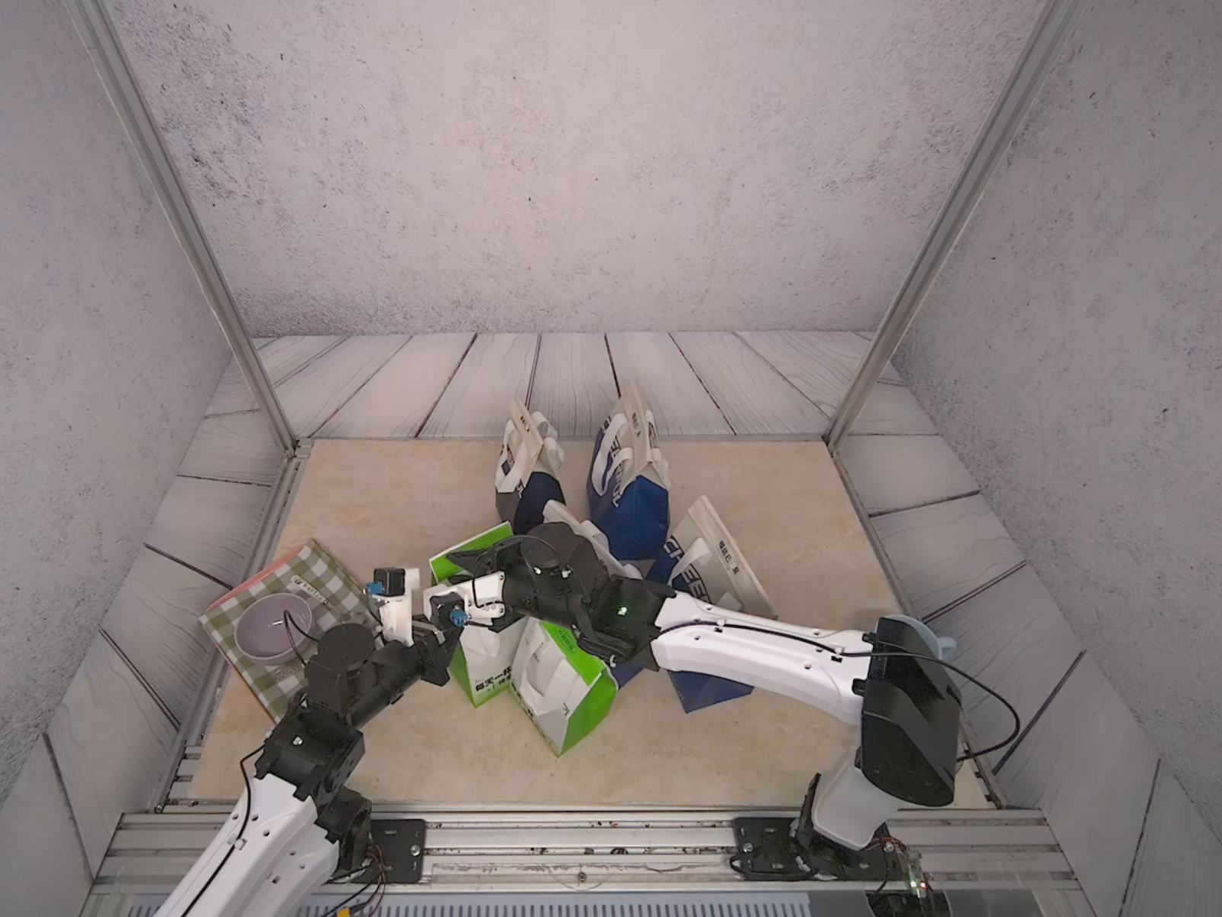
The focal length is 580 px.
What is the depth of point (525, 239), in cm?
94.8
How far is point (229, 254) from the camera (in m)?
0.955
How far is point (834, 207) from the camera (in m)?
0.905
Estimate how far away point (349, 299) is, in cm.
102.5
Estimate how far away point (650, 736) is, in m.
0.842
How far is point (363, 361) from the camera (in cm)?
112.9
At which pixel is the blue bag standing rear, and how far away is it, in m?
(629, 503), 0.947 m
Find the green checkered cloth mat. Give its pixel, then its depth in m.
(305, 572), 1.023 m
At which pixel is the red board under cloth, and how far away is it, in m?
(306, 545), 1.053 m
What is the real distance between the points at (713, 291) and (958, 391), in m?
0.418
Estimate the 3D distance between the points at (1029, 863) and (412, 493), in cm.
107.2
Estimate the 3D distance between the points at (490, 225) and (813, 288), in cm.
57.2
